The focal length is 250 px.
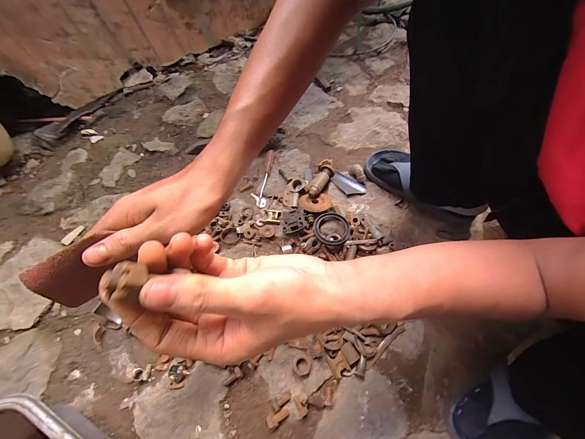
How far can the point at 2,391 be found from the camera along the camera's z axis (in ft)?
1.298

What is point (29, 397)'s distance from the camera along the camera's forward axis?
0.309 meters

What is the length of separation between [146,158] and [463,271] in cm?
66.5

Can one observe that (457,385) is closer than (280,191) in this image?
Yes

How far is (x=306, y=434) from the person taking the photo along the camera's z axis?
15.27 inches

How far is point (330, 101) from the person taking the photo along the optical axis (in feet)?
2.334

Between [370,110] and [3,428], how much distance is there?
883 mm

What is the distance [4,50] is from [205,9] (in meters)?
0.509

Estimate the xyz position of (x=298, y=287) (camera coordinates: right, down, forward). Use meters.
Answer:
(0.003, 0.042, 0.157)

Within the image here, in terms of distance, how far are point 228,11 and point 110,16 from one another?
0.359 meters

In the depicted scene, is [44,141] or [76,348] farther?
[44,141]

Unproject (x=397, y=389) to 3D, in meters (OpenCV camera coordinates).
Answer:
(0.172, 0.278, 0.416)

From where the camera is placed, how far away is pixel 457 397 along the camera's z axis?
0.408 meters

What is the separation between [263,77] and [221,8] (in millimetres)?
829

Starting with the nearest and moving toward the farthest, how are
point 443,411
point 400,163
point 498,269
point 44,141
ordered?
1. point 498,269
2. point 443,411
3. point 400,163
4. point 44,141

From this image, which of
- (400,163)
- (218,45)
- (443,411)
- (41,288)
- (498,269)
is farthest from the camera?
(218,45)

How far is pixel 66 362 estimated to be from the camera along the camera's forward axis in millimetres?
424

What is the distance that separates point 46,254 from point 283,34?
590 mm

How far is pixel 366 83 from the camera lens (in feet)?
2.475

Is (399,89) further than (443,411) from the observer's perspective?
Yes

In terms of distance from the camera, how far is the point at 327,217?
54.3cm

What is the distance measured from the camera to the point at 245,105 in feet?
0.733

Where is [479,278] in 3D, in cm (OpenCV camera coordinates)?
(16.0, 5.0, 21.7)
